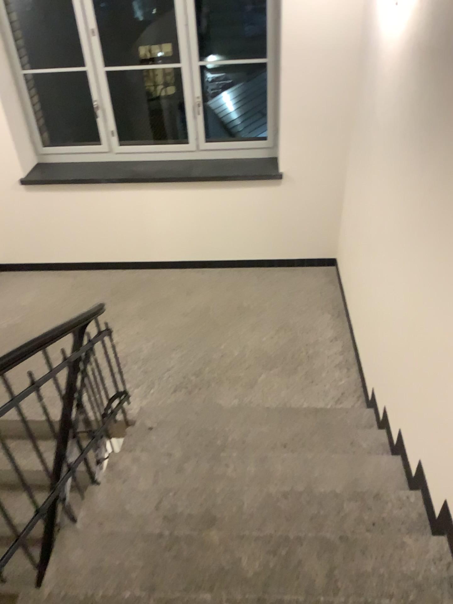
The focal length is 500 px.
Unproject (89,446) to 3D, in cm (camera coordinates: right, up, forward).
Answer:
(-77, -85, 282)

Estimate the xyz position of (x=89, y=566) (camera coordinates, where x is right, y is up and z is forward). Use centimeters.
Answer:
(-52, -103, 190)

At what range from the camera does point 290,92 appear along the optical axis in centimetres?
397

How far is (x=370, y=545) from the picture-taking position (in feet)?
6.44

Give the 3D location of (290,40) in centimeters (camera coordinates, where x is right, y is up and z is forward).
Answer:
(49, 192, 374)

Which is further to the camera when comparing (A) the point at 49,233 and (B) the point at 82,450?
(A) the point at 49,233

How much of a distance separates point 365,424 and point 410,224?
1.27 m

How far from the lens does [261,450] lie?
8.90 feet

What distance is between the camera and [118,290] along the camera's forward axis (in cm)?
473

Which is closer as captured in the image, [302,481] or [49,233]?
[302,481]

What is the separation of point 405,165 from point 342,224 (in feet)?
6.53

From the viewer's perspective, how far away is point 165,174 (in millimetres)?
4555

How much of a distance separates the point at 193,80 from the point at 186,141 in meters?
0.53

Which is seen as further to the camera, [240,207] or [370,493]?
[240,207]

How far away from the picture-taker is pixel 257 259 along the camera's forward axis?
4.93 metres

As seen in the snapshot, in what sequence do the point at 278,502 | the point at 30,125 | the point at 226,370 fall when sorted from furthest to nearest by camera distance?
1. the point at 30,125
2. the point at 226,370
3. the point at 278,502

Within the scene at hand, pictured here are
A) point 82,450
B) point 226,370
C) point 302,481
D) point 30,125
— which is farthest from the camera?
point 30,125

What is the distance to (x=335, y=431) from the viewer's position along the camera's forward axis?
9.55 ft

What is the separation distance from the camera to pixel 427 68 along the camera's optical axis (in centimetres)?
219

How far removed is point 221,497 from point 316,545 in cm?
51

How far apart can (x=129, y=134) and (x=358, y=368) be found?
117 inches

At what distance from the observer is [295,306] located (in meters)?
4.42

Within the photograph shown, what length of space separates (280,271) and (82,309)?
1896 millimetres
